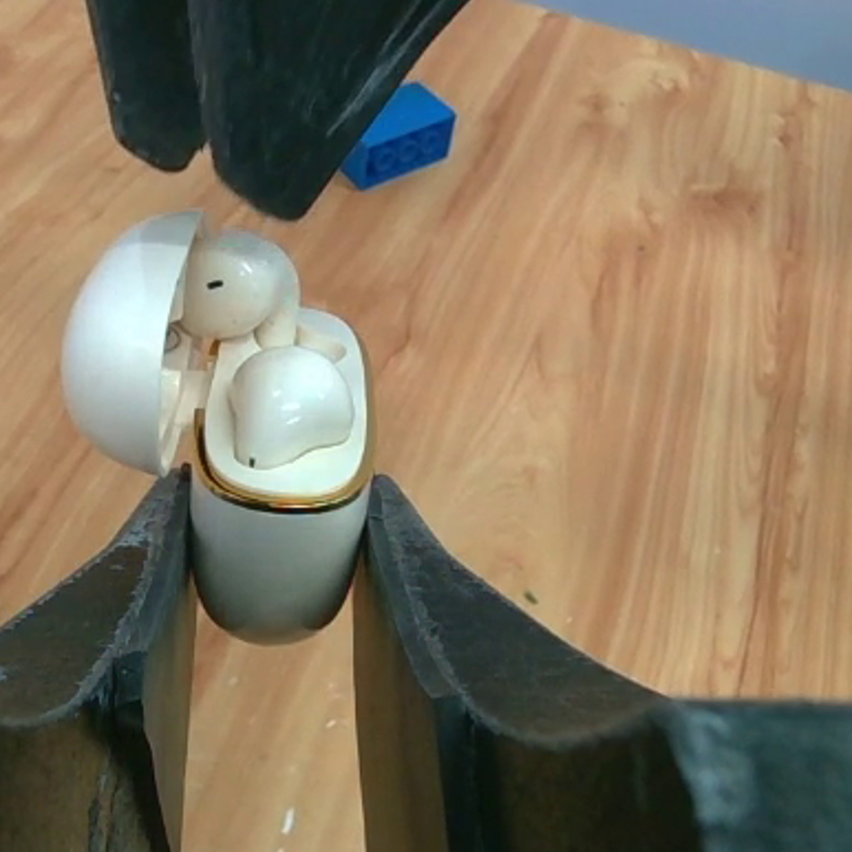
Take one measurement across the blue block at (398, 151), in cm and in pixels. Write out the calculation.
Physical size ≈ 6.3 cm
Endpoints: (370, 187), (439, 101)
Apparent size = √((439 - 370)² + (187 - 101)²) = 110 px
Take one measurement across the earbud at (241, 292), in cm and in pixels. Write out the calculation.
Physical size ≈ 1.3 cm
Endpoints: (234, 336), (251, 235)
Apparent size = √((251 - 234)² + (336 - 235)²) = 102 px
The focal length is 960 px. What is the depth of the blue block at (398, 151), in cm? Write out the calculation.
Distance = focal length × physical size / apparent size = 960 × 6.3 / 110 = 55.0 cm
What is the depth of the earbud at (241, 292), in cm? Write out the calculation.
Distance = focal length × physical size / apparent size = 960 × 1.3 / 102 = 12.2 cm
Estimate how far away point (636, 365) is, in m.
0.478
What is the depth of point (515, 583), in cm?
39.7
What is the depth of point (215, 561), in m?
0.116
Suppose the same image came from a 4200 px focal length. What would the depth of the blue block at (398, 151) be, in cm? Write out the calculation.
Distance = focal length × physical size / apparent size = 4200 × 6.3 / 110 = 240.5 cm
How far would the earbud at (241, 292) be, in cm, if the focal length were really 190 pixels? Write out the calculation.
Distance = focal length × physical size / apparent size = 190 × 1.3 / 102 = 2.4 cm
